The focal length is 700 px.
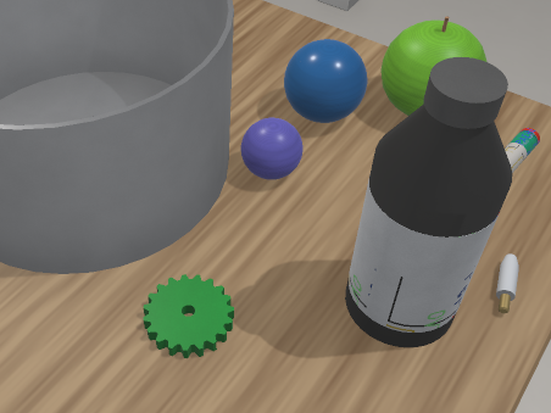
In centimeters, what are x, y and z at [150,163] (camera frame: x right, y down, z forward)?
(-6.5, -2.2, 36.1)

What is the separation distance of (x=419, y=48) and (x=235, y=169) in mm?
143

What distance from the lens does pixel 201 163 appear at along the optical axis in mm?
399

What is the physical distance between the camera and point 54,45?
1.646ft

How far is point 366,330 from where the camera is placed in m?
0.38

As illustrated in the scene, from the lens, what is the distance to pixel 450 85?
11.19 inches

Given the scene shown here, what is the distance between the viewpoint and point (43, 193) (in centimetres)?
34.8

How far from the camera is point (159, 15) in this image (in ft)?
1.58

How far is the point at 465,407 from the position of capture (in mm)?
359

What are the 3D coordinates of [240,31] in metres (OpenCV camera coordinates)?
(-0.029, -0.145, 0.577)

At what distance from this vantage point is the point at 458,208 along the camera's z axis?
301 millimetres

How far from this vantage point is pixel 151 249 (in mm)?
410

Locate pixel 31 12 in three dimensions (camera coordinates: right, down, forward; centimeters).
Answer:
(-17.1, -13.6, 47.6)
